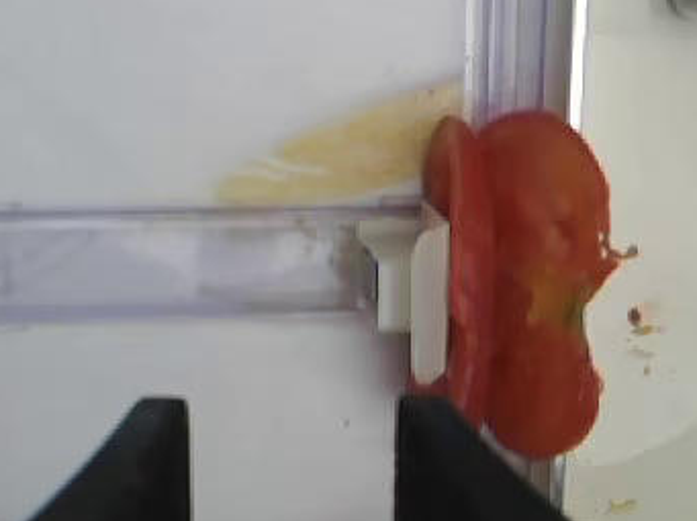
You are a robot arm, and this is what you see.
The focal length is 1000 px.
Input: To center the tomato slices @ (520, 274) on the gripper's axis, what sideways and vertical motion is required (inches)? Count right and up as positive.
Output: [+2.3, -1.2]
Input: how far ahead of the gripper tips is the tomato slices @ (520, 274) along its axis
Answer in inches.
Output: 5.1
